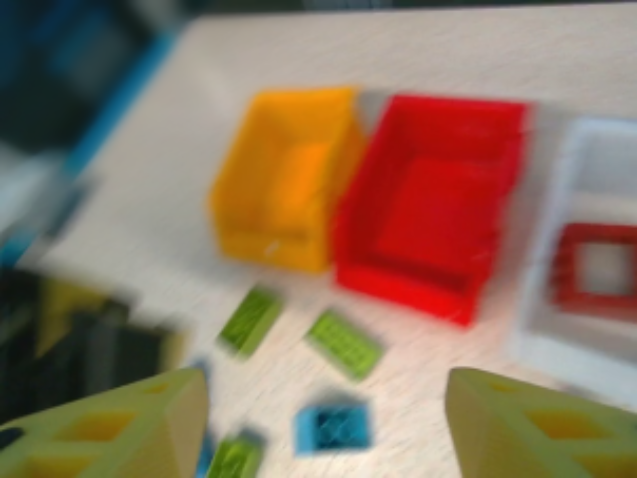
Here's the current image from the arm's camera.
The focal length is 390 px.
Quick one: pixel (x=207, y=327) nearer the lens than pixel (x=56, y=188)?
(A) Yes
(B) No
(B)
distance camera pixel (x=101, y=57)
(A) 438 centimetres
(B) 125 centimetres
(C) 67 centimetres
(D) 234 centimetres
(C)
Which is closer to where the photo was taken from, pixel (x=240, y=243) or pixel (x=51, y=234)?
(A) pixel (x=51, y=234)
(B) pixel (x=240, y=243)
(A)
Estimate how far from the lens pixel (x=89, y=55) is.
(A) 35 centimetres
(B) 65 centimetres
(B)
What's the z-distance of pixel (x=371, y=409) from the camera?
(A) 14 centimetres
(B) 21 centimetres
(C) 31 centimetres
(C)
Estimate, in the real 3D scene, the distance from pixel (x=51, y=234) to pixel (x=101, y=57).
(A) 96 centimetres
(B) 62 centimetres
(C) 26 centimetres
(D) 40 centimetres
(B)
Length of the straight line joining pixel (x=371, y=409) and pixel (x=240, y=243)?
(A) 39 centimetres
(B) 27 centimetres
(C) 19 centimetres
(C)
